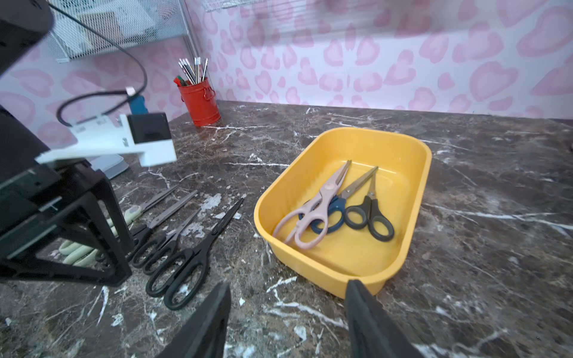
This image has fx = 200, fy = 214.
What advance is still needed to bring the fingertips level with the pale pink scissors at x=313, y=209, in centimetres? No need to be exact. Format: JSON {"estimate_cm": 18}
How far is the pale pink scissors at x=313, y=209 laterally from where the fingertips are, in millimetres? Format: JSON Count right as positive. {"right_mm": 40}
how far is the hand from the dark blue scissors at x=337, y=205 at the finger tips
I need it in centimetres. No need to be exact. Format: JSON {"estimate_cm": 22}
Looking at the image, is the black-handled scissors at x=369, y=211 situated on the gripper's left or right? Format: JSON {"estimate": "right"}
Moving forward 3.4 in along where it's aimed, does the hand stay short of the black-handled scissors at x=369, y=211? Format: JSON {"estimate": true}
